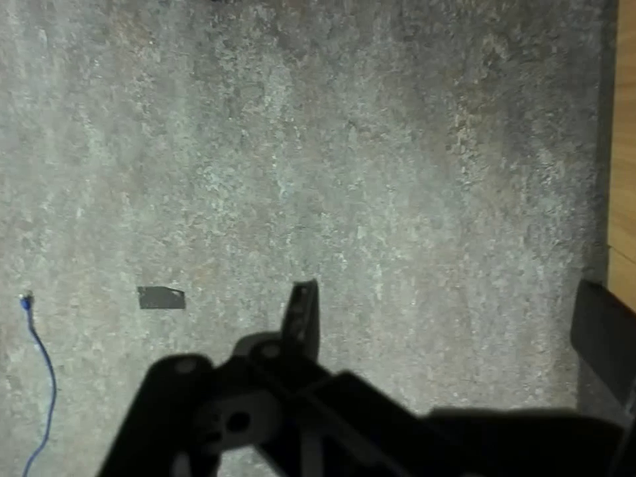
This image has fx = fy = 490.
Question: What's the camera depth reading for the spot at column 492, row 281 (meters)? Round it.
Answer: 0.89 meters.

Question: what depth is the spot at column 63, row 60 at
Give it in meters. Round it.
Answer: 0.94 meters.

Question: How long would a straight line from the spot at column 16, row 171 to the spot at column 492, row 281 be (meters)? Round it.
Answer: 0.96 meters.

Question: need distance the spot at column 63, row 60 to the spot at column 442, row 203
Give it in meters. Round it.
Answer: 0.75 meters.

